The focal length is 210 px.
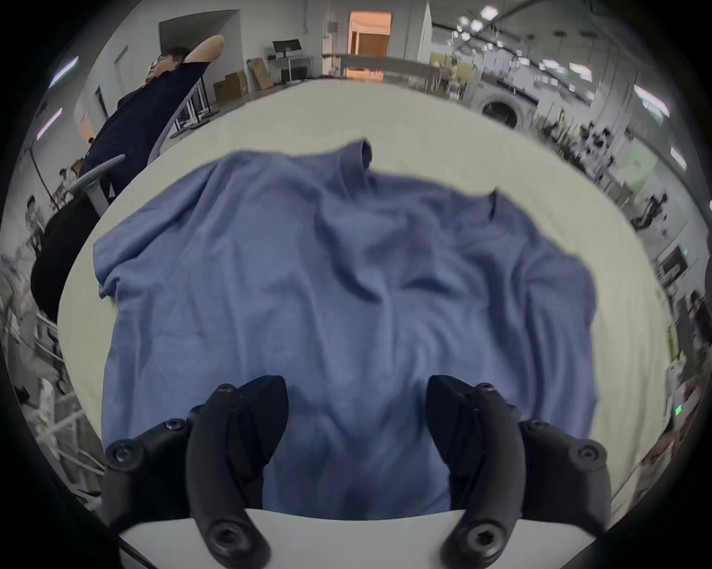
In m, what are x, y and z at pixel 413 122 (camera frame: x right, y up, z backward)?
(0.122, 0.348, -0.350)

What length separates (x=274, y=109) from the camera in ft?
1.18

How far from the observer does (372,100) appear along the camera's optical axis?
421mm

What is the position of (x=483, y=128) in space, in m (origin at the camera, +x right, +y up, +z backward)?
(0.382, 0.471, -0.437)

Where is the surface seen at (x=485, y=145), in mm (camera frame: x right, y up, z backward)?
(290, 316, -347)

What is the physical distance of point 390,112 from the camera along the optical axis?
372mm

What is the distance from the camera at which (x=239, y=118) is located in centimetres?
34.7

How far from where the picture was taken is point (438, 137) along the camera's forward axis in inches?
12.70

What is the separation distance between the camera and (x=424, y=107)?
441mm

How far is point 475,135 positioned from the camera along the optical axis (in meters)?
0.37

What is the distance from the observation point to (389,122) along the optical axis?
33.2 centimetres

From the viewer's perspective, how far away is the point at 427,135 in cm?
32.0
